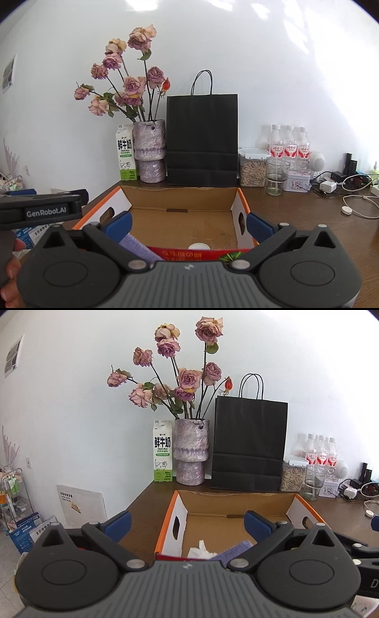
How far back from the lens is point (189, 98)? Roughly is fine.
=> 0.58 m
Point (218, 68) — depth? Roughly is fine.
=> 0.61 m
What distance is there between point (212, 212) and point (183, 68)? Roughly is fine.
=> 0.56 m
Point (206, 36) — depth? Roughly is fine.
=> 0.57 m
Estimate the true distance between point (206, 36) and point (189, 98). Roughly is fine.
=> 0.31 m
